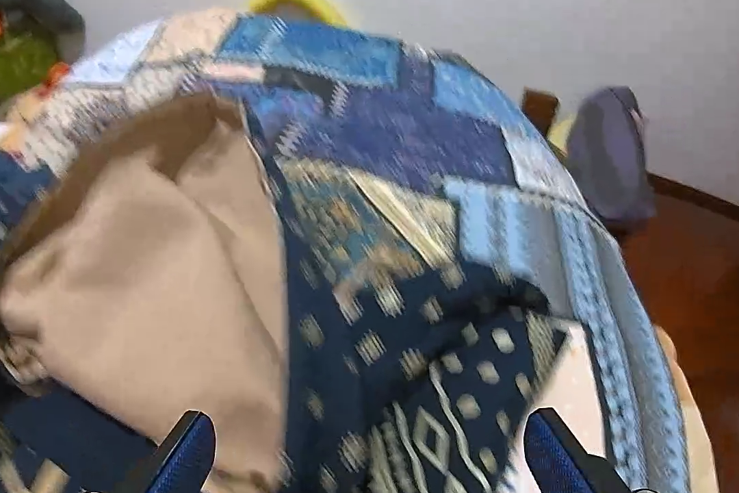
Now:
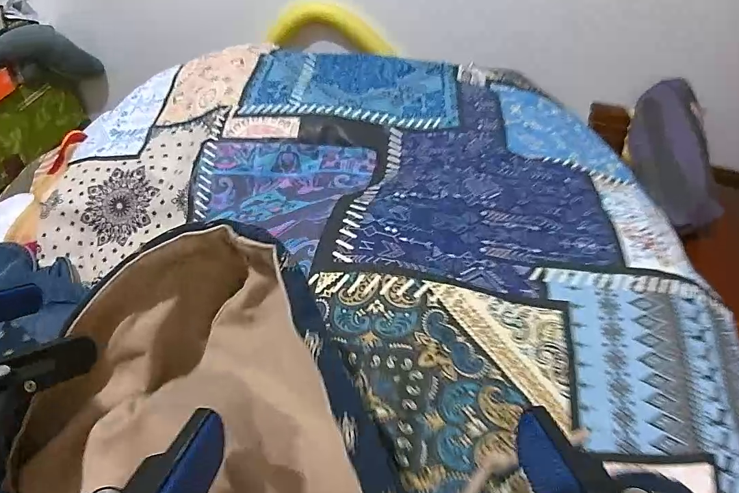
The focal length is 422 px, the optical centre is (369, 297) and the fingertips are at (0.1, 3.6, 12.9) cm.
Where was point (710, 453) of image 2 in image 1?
[584, 320]
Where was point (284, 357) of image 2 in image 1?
[232, 186]
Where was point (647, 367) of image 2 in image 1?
[525, 249]
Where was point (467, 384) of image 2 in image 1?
[369, 234]
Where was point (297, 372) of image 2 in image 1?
[240, 193]
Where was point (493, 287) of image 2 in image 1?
[399, 181]
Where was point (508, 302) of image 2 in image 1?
[410, 192]
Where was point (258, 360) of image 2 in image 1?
[210, 196]
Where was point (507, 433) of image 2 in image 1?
[396, 268]
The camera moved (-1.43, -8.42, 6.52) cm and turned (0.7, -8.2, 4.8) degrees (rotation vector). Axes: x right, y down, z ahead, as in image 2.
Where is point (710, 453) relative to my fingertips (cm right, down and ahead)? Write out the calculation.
Same point in image 1: (584, 320)
Lens distortion: too large to triangulate
Estimated depth: about 16.8 cm
Right of the camera: about 19.4 cm
Down from the camera: about 8.9 cm
Offset = (right, down, depth) - fingertips = (19.4, 8.9, 16.8) - (0.1, 3.6, 12.9) = (19.3, 5.3, 3.9) cm
Between the fingers? no
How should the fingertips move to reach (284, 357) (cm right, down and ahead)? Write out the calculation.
Same point in image 1: (232, 186)
Lens distortion: small
With the camera's turn undone = (232, 186) rotated by (-0.7, 8.2, -4.8) degrees = (288, 204)
Parallax in y = 204 - 357 = -153 px
Pixels from centre = 204 - 297 = -93 px
Depth = (focal length * move down - pixels from centre * move ahead) / parallax = (422 * (-8.42) - (-93) * 6.52) / (-153) = (-3553.24 - (-606.36)) / (-153) = -2946.88 / (-153) = 19.3 cm
Right of the camera = (x - centre x) * depth / focal length = (284 - 369) * 19.3 / 422 = -3.9 cm
Down from the camera = (y - centre y) * depth / focal length = (357 - 297) * 19.3 / 422 = 2.7 cm
Offset = (right, down, depth) - fingertips = (-3.9, 2.7, 19.3) - (0.1, 3.6, 12.9) = (-4.0, -0.9, 6.4) cm
Between the fingers? no
